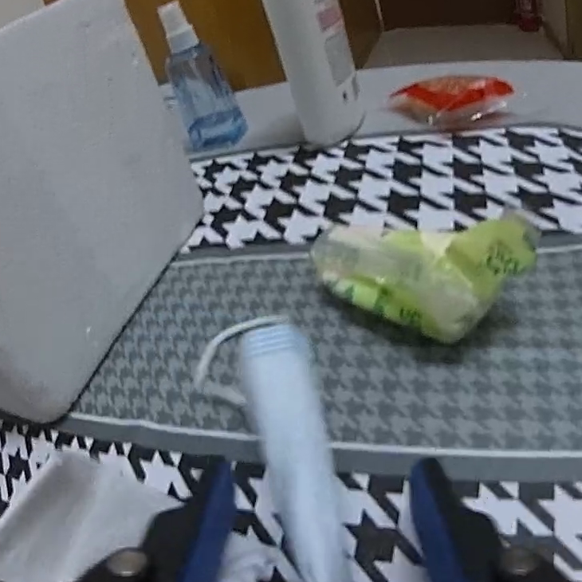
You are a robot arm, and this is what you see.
the white foam block @ [1, 199] / the red-capped pump bottle @ [307, 32] distance - 8.1 inches.
the red packet @ [452, 97] → the green plastic packet @ [423, 279] length - 7.5 inches.
true width of the green plastic packet @ [423, 279] - 1.6 inches.
